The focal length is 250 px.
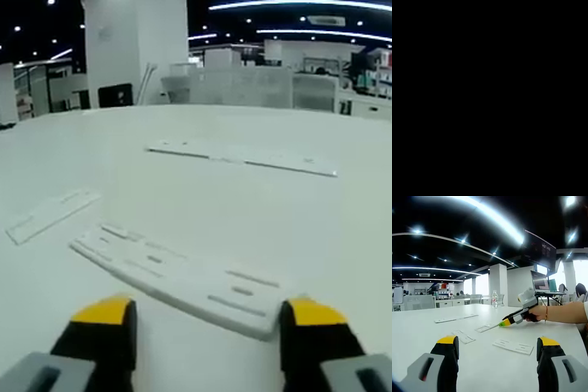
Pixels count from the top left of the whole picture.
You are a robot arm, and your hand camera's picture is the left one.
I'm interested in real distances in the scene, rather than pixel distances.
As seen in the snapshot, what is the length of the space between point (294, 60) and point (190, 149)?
6.23 m

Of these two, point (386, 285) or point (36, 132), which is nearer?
point (386, 285)

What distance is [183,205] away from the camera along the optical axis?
242mm

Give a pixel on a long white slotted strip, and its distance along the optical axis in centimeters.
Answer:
[179,278], 15.3 centimeters

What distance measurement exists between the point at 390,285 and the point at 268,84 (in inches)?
39.80

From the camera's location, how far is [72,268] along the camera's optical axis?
16.1 centimetres

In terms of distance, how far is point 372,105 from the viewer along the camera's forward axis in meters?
1.58

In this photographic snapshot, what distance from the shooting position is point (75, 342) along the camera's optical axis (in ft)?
0.22

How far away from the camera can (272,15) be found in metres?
4.53

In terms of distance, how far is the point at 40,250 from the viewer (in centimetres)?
17.8

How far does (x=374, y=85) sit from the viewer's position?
389.4cm

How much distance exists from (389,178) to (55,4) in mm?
4890

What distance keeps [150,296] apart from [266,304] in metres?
0.07

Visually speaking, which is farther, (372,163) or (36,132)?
(36,132)

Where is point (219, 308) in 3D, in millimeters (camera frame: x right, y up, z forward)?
(12, -62, 130)

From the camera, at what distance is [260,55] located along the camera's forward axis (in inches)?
195.93

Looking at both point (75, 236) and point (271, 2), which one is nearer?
point (75, 236)

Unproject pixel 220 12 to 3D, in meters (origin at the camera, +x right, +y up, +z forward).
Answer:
(0.505, 3.996, 4.482)
